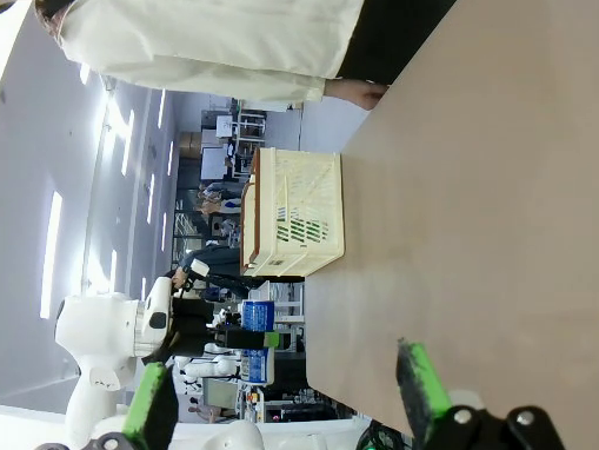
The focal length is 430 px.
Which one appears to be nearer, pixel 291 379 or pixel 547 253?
pixel 547 253

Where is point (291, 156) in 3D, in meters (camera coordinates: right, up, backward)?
(-0.019, 0.162, -0.981)

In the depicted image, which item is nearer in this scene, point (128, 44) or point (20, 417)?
point (128, 44)

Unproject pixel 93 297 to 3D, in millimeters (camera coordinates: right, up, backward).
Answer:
(-305, -105, -568)

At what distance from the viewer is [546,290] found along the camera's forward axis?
1.183 ft

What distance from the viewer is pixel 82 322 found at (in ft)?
1.79

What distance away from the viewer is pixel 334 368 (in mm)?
976

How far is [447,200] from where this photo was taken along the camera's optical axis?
1.818 ft

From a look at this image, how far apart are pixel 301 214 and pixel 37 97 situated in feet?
8.36

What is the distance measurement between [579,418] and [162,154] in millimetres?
5063

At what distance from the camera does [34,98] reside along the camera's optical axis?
2.44 metres

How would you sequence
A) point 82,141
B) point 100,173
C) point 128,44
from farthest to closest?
point 100,173, point 82,141, point 128,44

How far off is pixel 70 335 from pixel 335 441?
75.8 centimetres

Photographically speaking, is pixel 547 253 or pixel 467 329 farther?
pixel 467 329

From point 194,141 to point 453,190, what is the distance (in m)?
4.77

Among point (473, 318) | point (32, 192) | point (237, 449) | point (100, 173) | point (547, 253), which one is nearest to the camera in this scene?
point (547, 253)

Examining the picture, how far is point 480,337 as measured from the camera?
0.46m

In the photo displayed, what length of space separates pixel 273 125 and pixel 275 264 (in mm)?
3980

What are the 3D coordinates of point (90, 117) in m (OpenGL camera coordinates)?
(-1.922, 1.011, -3.481)

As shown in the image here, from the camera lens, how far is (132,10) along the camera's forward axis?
0.58 m

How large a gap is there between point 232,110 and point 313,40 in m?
4.40

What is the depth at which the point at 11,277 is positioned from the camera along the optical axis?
7.361ft

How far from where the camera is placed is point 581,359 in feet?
0.99
